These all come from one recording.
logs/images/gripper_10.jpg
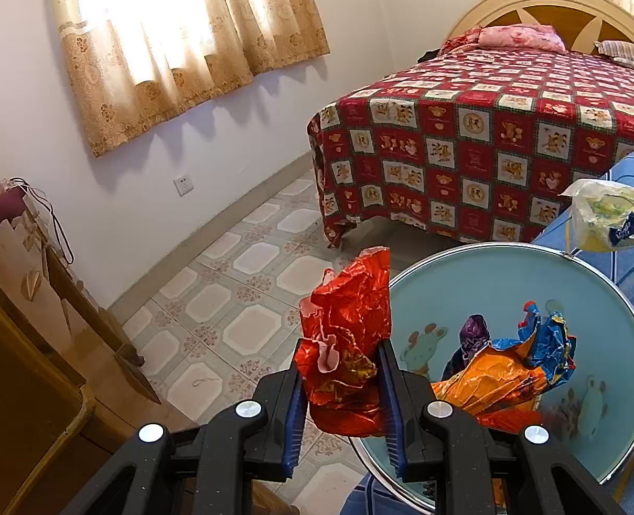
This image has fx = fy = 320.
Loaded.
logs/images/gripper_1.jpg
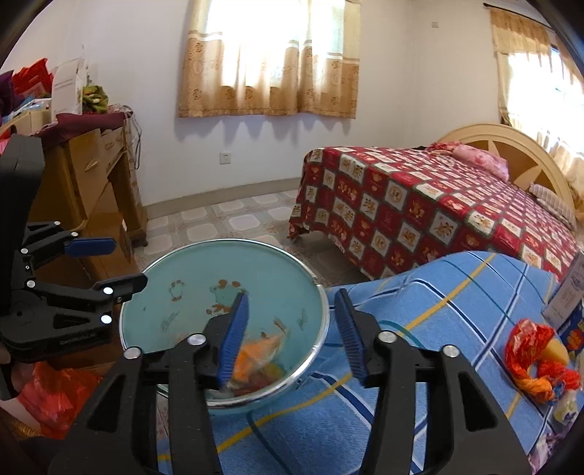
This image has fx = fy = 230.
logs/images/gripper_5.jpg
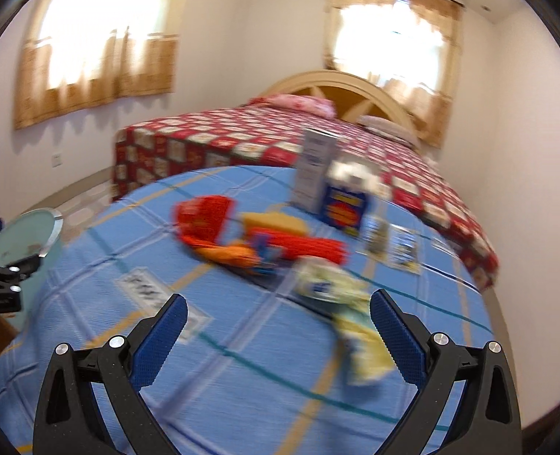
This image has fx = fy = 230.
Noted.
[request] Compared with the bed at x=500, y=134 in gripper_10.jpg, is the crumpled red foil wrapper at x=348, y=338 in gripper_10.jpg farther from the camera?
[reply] no
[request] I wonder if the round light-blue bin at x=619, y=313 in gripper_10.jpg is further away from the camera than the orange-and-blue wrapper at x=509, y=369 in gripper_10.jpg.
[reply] yes
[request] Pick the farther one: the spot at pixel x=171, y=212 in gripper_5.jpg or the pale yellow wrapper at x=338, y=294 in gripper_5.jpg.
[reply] spot at pixel x=171, y=212 in gripper_5.jpg
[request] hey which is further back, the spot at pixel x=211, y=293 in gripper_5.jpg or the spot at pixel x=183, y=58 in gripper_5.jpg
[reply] spot at pixel x=183, y=58 in gripper_5.jpg
